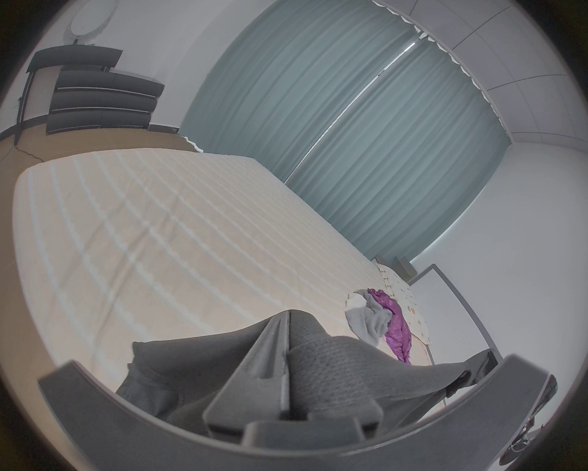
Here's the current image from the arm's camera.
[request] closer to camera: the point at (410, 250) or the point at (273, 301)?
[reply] point at (273, 301)
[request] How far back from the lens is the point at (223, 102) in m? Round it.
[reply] 1.4
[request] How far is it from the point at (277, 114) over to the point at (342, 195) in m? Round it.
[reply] 1.0
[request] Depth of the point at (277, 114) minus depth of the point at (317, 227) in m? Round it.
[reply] 0.3
